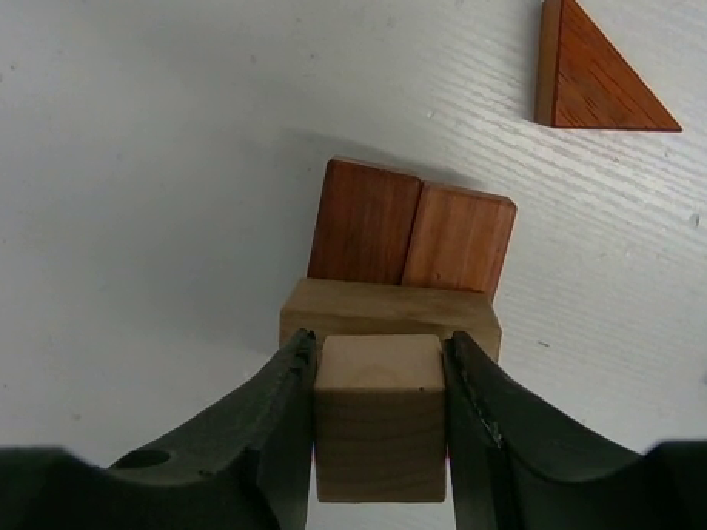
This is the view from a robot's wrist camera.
1. is the camera less than 10 centimeters away from the surface at (358, 50)
True or false?
False
2. the depth at the pale tan wooden cube at pixel (378, 419) in cm?
12.7
3. From where this photo was taken, how far away is the surface at (573, 362) in cm?
23.6
4. how far between the surface at (261, 478) and the pale tan wooden cube at pixel (378, 419)
I need it in cm.
5.1
5. Distance from the surface at (120, 398) to the surface at (210, 422) in cm?
18.5
6. How far apart are the surface at (512, 67) and the surface at (530, 147) in real space, point to point in cm?
2.9
7. Is the surface at (512, 67) nearer the camera than the surface at (120, 398), or is it the reverse?
surface at (512, 67)
8. Check whether the distance from the camera to the surface at (210, 422) exceeds 6 centimeters. True or false?
True
